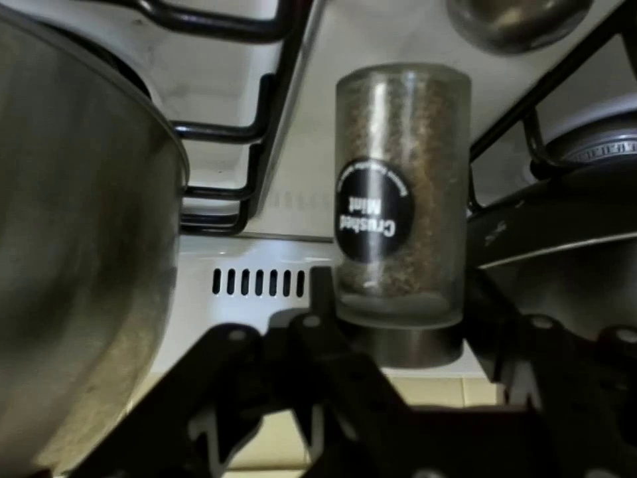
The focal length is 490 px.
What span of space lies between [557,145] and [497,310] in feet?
0.671

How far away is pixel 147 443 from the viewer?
8.3 centimetres

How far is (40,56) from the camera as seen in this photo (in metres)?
0.128

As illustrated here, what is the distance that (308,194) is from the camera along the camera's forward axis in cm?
31.3

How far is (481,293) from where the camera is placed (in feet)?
0.486

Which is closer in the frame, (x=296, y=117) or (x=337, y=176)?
(x=337, y=176)

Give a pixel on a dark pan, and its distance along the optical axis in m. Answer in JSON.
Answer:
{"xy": [575, 192], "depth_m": 0.198}

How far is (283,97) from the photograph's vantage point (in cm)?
21.0

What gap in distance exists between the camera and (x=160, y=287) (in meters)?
0.172

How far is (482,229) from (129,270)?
0.487 feet

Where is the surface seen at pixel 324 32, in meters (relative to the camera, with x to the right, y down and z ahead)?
(0.002, -0.075, 0.178)

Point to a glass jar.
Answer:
(409, 133)

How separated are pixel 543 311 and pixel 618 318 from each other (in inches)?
1.36

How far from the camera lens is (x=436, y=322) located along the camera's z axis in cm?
13.7

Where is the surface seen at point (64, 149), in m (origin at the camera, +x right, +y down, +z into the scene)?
(-0.071, -0.025, 0.135)

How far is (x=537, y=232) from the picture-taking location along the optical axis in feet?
0.625

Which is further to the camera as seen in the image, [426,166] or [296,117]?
[296,117]

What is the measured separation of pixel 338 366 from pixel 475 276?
0.248 ft

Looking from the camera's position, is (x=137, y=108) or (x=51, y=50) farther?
(x=137, y=108)
